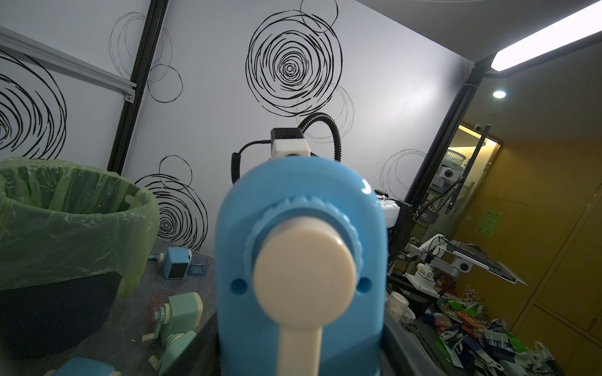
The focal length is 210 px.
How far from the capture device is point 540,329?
231.8 centimetres

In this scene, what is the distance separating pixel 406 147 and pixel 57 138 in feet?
3.39

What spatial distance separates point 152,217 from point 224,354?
0.39 metres

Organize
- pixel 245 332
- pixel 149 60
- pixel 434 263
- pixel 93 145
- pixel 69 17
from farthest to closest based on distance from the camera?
pixel 434 263, pixel 149 60, pixel 93 145, pixel 69 17, pixel 245 332

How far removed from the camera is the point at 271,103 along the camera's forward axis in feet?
2.37

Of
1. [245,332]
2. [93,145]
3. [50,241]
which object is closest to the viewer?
[245,332]

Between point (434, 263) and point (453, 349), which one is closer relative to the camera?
point (434, 263)

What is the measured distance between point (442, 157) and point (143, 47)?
1.05 m

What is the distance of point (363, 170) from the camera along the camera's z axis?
757 millimetres

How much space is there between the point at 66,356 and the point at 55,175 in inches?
11.45

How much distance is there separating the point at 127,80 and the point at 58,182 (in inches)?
15.87

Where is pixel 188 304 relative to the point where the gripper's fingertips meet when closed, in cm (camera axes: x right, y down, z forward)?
(-23.2, 17.4, 34.5)

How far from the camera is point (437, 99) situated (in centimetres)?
72.2

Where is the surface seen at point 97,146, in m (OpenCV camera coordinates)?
(-0.635, -0.130, 0.660)

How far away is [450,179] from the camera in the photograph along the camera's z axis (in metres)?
0.71

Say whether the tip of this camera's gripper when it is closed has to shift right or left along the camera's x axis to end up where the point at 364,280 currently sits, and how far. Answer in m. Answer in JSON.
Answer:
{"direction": "right", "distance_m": 0.023}

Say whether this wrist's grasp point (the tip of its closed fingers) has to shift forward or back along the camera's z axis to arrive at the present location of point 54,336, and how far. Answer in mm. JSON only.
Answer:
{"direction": "forward", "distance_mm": 237}

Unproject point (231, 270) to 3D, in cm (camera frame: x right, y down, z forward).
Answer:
(-2.3, 2.5, 7.1)

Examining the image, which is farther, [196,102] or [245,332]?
[196,102]

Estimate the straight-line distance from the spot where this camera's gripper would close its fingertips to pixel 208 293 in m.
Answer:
0.61

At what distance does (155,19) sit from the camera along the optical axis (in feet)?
2.18

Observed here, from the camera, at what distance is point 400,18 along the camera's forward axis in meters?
0.68

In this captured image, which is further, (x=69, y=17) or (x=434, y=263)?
(x=434, y=263)

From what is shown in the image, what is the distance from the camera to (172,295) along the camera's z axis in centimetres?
54.3

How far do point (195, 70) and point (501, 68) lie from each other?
920 mm

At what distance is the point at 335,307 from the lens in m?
0.06

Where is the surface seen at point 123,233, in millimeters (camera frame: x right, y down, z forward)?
(-279, 64, 332)
